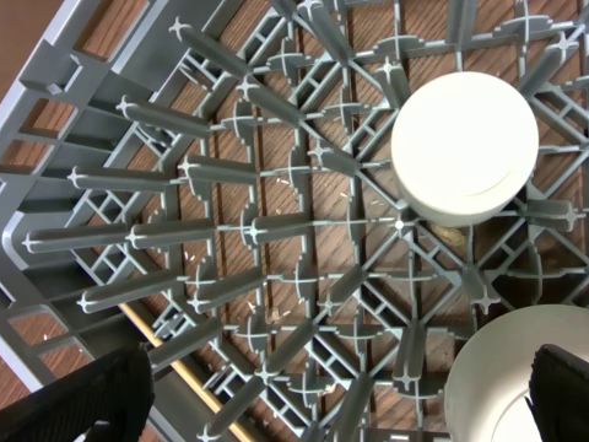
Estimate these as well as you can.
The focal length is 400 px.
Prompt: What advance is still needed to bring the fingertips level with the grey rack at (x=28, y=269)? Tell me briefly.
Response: Still 177mm.

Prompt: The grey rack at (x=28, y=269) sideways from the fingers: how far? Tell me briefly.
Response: For the grey rack at (x=28, y=269): 232mm to the left.

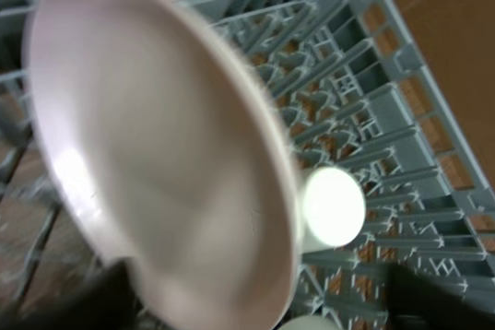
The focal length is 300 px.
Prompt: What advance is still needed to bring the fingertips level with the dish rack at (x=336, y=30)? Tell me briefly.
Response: Still 354mm.

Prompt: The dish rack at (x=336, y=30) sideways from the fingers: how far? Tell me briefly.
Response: For the dish rack at (x=336, y=30): 101mm to the right.

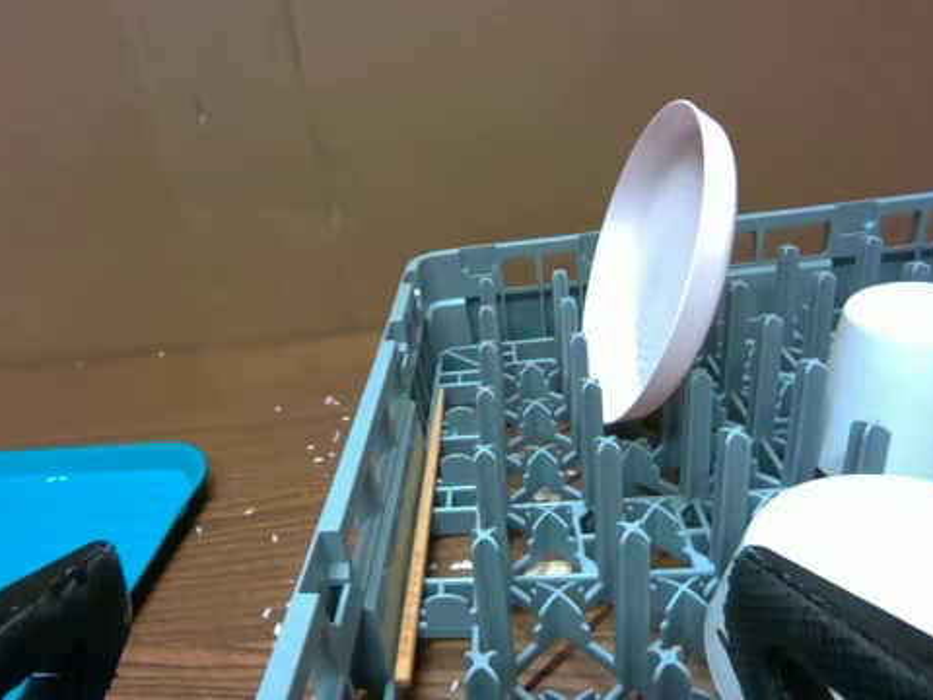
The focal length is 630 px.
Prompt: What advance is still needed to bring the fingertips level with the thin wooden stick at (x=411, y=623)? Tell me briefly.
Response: Still 131mm.

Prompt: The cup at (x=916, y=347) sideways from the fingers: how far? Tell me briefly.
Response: For the cup at (x=916, y=347): 207mm to the right.

